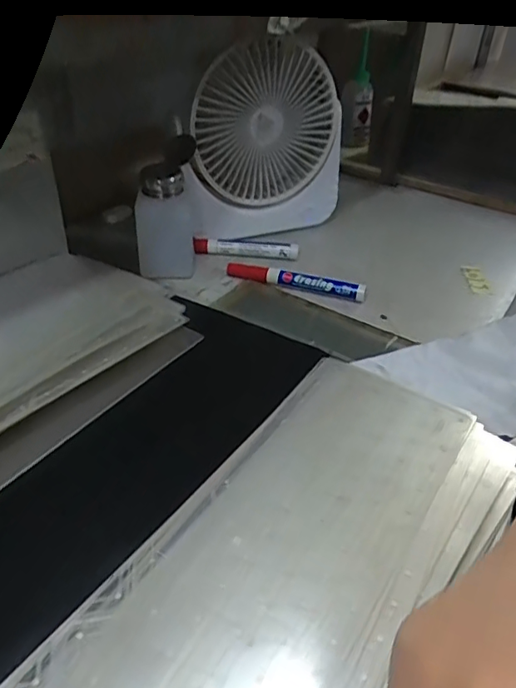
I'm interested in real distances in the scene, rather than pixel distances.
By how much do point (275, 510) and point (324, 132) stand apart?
1.481ft

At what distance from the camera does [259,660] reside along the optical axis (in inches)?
9.00

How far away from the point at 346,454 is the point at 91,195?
534 mm

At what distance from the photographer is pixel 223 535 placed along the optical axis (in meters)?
0.281

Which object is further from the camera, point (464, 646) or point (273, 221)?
point (273, 221)

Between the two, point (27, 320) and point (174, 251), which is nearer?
point (27, 320)

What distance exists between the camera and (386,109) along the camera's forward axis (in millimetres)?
751

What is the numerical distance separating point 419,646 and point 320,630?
83 millimetres

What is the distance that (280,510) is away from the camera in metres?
0.293

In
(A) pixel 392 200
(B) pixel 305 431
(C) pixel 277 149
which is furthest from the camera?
(A) pixel 392 200

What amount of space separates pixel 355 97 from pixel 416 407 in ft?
2.328

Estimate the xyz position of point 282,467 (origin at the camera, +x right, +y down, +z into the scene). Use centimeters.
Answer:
(1.5, 7.4, 32.1)

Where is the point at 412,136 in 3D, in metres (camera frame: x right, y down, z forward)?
(0.211, -0.283, 0.731)

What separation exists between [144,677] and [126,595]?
0.039 m

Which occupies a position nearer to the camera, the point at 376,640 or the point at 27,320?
the point at 376,640

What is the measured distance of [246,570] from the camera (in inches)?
10.41

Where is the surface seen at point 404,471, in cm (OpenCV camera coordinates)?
(8.7, 7.6, 31.8)

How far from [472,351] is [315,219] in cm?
26.6

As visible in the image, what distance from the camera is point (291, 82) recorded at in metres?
0.542

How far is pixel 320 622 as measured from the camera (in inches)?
9.59

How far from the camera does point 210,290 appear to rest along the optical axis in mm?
534

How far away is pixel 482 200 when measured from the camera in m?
0.743

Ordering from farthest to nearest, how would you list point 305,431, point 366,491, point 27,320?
point 27,320, point 305,431, point 366,491
